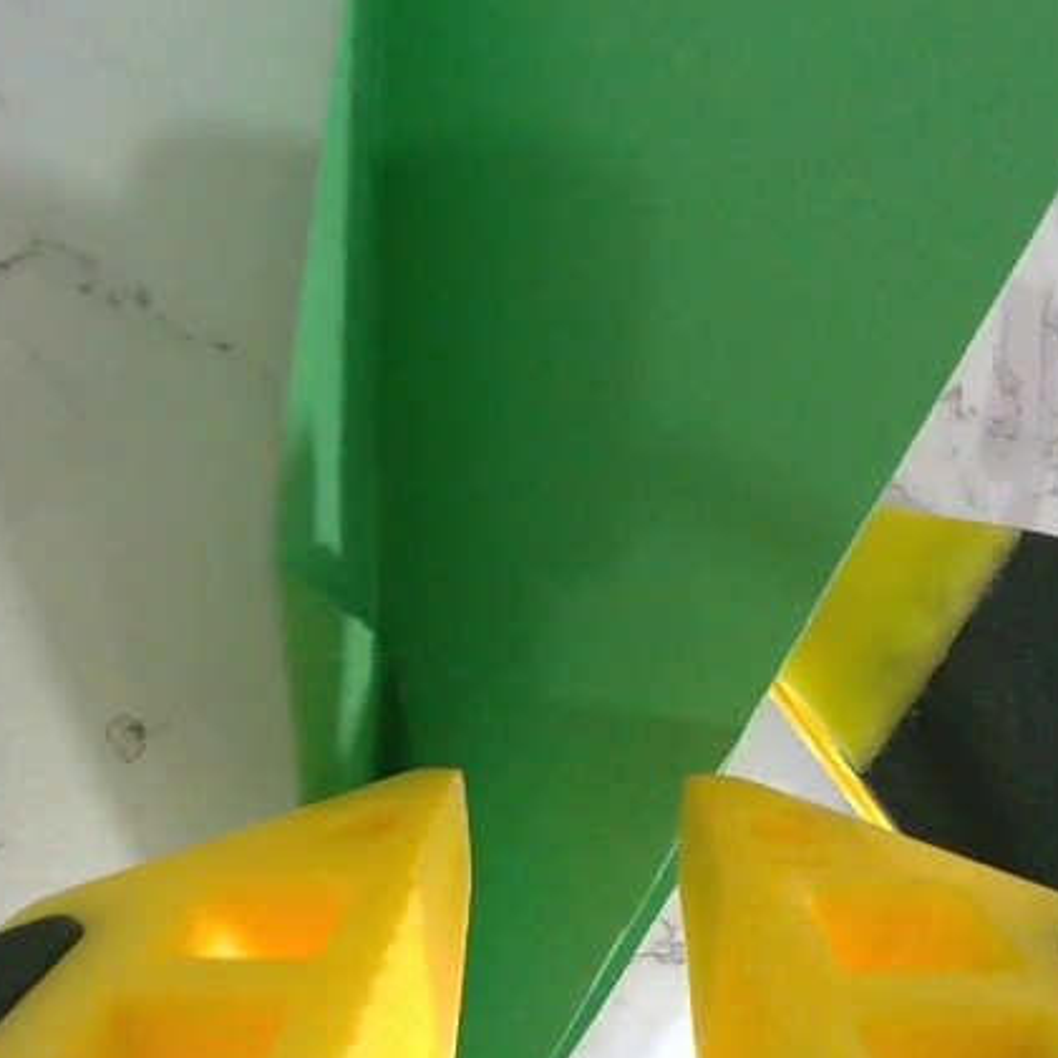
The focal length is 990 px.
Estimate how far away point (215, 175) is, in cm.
9.8
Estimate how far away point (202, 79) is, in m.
0.096
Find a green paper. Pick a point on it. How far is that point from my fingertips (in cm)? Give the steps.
Where the fingertips would meet: pixel (576, 824), depth ≈ 9.5 cm
Green paper: pixel (683, 195), depth ≈ 9.2 cm
Ahead = object depth - fingertip depth = 9.2 - 9.5 = -0.3 cm
Right of the fingertips ≈ 1.0 cm
Down from the fingertips ≈ -6.0 cm
Straight-line distance = √(ahead² + right² + down²) = √((-0.3)² + 1.0² + (-6.0)²) = 6.1 cm
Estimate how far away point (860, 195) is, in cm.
8.7
